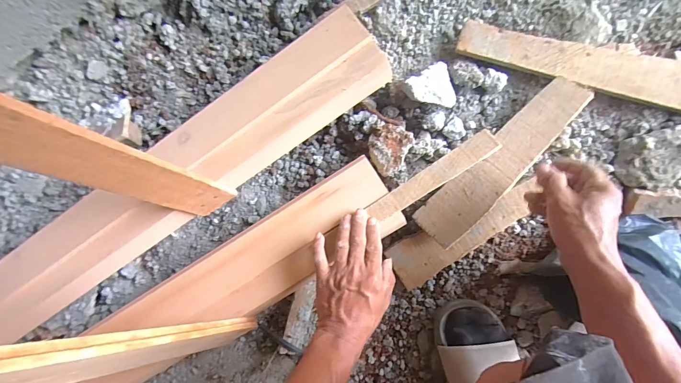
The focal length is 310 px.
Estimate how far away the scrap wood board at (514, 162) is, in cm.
44.4
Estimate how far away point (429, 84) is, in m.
0.43
